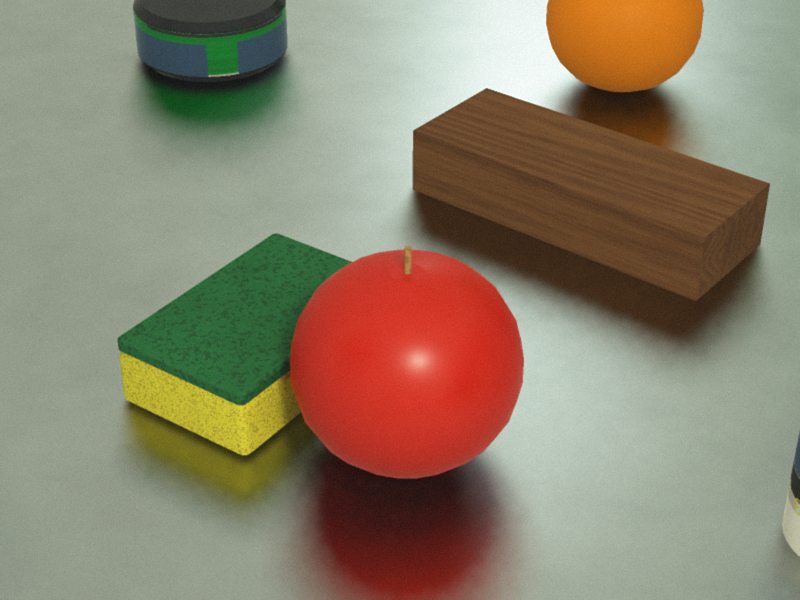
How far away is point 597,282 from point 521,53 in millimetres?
241

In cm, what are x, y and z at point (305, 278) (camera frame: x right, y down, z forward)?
(-3.8, -0.9, 60.6)

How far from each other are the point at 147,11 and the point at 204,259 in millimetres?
208

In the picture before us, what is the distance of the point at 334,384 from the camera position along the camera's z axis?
0.510 meters

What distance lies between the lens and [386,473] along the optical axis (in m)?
0.528

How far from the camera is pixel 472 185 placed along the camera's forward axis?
702 mm

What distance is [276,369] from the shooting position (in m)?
0.555

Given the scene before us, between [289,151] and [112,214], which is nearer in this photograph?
[112,214]

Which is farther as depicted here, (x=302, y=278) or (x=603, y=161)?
(x=603, y=161)

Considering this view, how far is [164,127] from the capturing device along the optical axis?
78.1 centimetres

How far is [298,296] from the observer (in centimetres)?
59.5

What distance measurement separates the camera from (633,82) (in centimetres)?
79.1

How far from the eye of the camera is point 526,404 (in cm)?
58.7

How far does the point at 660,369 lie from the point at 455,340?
0.436 ft

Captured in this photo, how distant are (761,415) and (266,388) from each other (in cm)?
19.1

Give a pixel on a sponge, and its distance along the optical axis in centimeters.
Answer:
[228, 346], 56.6 centimeters

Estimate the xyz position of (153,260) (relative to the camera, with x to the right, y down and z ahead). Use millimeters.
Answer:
(-110, -18, 673)

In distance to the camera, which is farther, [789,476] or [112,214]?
[112,214]
